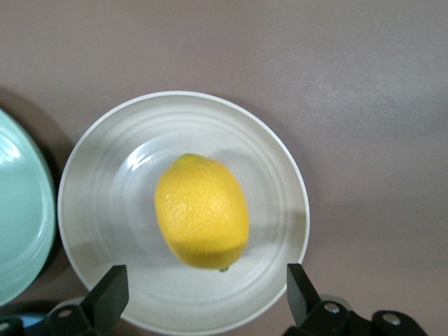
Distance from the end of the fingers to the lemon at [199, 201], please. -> I estimate 1.6 inches.
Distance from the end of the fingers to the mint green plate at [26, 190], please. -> I estimate 7.0 inches.
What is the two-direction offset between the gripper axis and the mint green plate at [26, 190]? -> Go 6.3 inches left and 1.3 inches up.
